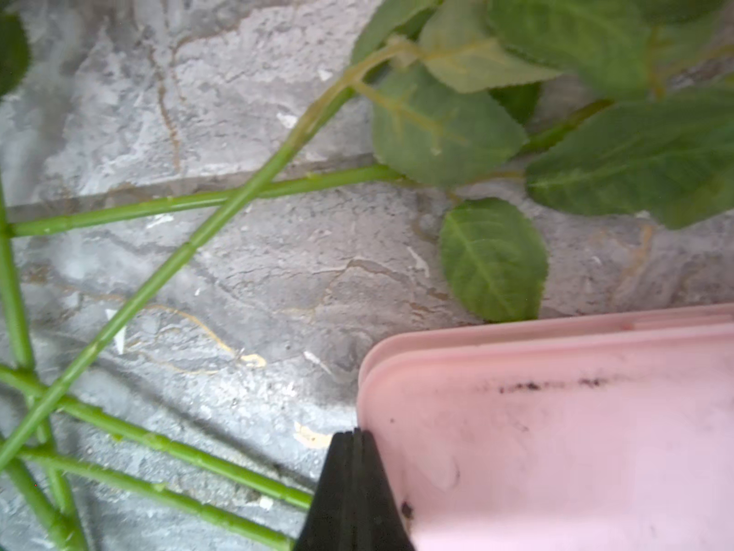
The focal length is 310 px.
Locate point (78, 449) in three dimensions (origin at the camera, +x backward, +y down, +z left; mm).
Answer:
(-135, 74, 131)

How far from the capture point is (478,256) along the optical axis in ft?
0.354

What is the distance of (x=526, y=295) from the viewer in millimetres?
116

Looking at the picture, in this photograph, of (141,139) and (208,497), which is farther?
(208,497)

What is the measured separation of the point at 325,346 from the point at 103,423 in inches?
3.53

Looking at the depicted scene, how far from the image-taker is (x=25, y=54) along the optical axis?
0.289ft

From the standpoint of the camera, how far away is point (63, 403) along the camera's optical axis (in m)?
0.112

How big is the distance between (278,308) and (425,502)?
0.263 ft

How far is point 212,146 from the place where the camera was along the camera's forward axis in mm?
115

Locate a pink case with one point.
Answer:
[599,429]

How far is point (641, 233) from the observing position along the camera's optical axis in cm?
11.7

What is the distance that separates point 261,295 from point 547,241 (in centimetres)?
11.2

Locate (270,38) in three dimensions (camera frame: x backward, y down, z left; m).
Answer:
(-0.109, -0.080, 0.035)

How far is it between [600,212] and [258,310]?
0.131m

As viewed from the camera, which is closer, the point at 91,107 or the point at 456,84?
the point at 456,84

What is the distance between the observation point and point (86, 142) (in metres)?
0.115

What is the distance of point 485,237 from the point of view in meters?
0.107
